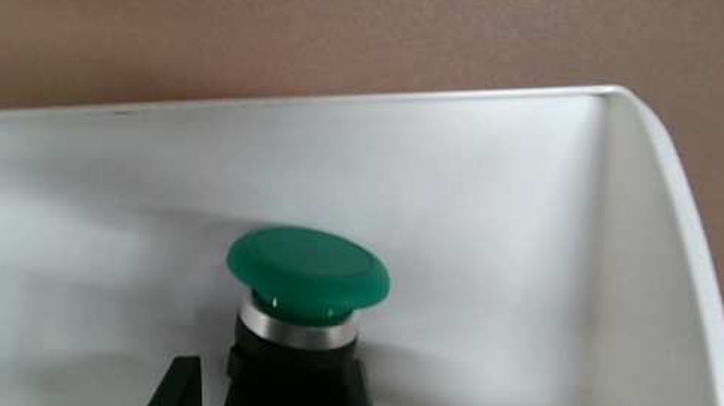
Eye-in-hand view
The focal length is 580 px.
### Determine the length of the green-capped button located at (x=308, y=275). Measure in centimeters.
About 3.8 centimeters

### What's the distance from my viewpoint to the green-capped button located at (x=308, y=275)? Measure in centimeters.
About 13.8 centimeters

